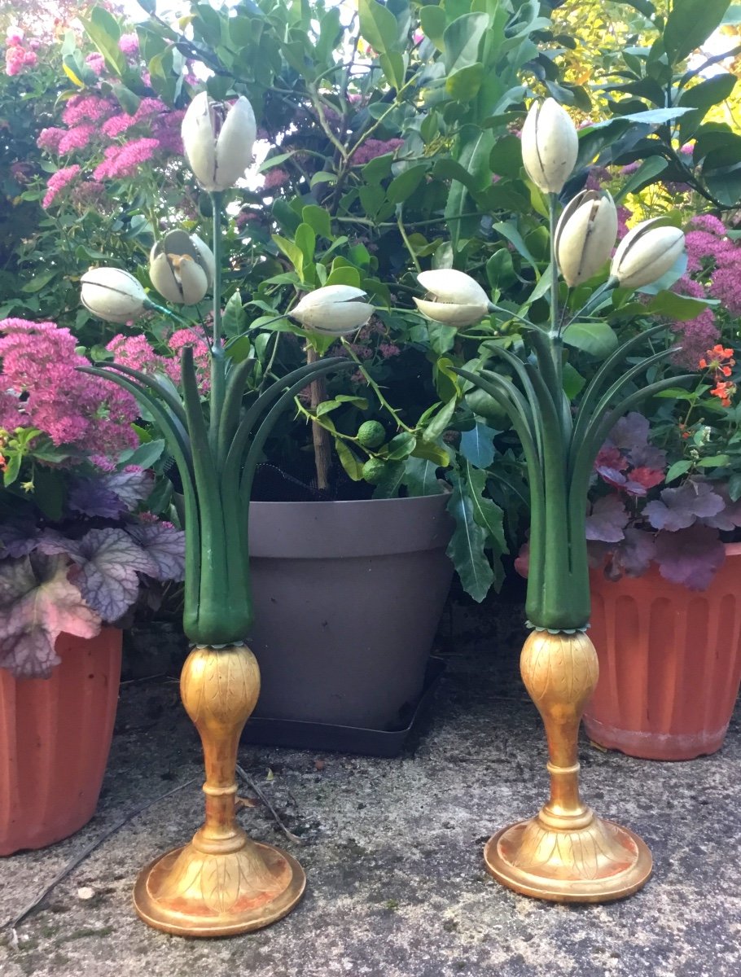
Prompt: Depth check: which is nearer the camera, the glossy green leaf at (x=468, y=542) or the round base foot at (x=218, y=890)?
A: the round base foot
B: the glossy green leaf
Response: A

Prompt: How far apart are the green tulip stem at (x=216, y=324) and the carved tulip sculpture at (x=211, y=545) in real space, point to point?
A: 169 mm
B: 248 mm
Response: A

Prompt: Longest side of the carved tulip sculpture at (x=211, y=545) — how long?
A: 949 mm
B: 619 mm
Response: B

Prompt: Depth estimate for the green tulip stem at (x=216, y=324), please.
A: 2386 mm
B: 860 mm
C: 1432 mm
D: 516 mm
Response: B

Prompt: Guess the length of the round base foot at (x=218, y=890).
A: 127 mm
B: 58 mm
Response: A

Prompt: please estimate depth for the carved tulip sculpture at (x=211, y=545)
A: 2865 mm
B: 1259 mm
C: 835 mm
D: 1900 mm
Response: C

